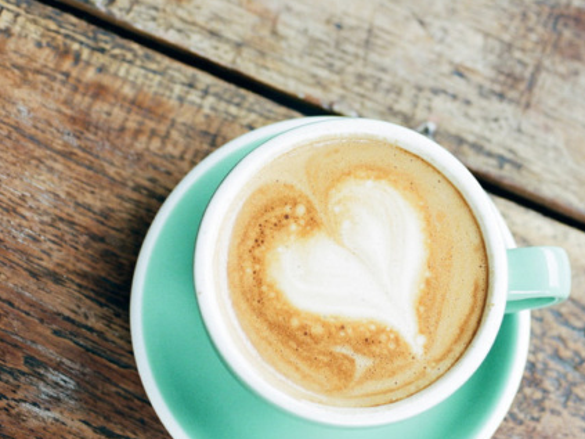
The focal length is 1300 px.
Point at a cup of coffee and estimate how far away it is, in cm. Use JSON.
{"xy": [361, 272], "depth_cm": 44.3}
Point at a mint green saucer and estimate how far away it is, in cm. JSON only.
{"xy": [271, 431], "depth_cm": 45.9}
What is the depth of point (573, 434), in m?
0.517
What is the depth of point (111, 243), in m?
0.514
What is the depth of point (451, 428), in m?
0.467
